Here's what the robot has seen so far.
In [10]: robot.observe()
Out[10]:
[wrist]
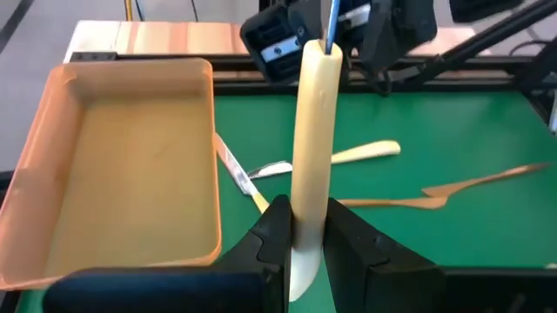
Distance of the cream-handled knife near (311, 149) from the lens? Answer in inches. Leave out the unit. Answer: 3.2
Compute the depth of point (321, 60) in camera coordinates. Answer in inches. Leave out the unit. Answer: 2.8
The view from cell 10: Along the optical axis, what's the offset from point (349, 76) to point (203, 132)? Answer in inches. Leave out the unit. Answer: -2.5
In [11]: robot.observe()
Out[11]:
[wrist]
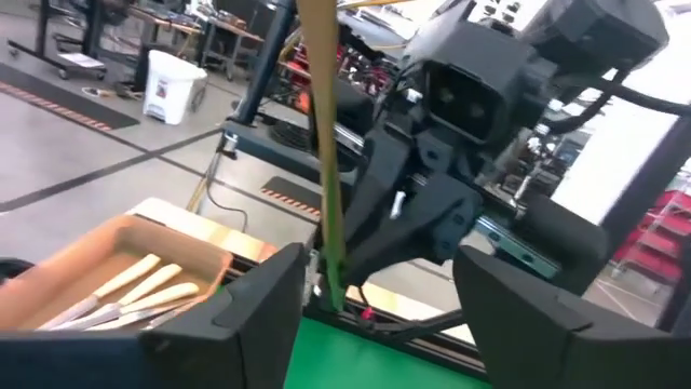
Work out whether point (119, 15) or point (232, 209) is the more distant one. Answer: point (119, 15)
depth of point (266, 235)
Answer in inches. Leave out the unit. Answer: 99.5
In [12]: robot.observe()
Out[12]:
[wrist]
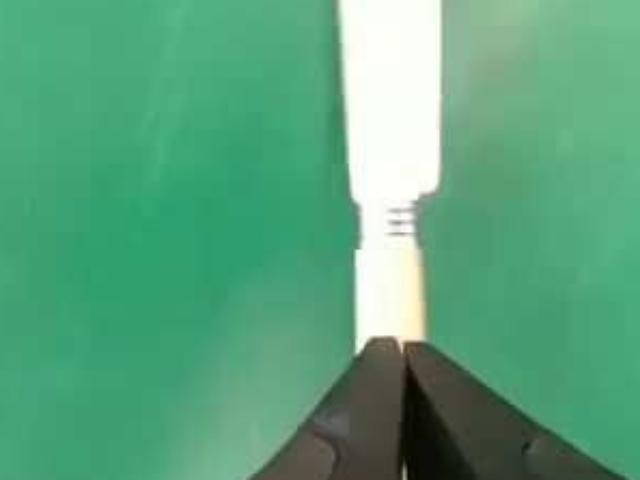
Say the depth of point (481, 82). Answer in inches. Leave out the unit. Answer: 5.7
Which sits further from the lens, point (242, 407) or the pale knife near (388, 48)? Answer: point (242, 407)
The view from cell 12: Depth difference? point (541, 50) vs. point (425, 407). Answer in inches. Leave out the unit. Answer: 2.3
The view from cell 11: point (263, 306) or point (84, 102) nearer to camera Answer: point (263, 306)
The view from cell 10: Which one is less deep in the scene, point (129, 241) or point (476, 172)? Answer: point (129, 241)
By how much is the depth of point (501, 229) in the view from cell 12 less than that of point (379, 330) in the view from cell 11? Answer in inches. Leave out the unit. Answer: 18.2
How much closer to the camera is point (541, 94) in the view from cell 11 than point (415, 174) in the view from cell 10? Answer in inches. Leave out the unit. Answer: 8.6
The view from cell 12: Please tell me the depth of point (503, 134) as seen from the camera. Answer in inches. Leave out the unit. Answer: 5.8
